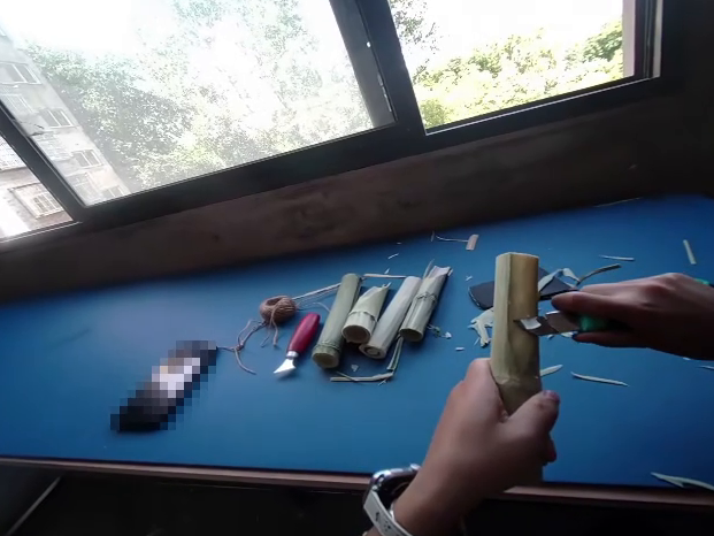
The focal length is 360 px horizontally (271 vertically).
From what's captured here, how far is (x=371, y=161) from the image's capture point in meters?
0.764

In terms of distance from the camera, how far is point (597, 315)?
0.279 meters

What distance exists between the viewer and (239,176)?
0.808 metres

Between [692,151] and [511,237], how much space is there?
14.03 inches

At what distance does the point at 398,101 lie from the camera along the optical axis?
0.685m

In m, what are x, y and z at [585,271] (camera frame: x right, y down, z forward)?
(0.313, 0.004, 0.535)

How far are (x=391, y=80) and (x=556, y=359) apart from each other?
66.8 cm

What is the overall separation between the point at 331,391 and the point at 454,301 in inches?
9.31

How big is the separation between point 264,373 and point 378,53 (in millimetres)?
745

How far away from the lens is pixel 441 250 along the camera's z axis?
717mm

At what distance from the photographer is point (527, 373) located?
0.855ft

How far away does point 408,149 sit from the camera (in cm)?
73.8

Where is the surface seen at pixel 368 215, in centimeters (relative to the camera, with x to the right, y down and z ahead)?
(2.4, -16.7, 85.1)

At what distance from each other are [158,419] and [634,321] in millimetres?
533

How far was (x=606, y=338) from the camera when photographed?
276 mm

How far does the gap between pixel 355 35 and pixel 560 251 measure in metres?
0.622

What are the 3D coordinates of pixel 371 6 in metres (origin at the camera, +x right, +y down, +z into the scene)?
(0.026, -0.602, 0.580)

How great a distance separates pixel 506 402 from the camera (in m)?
0.255
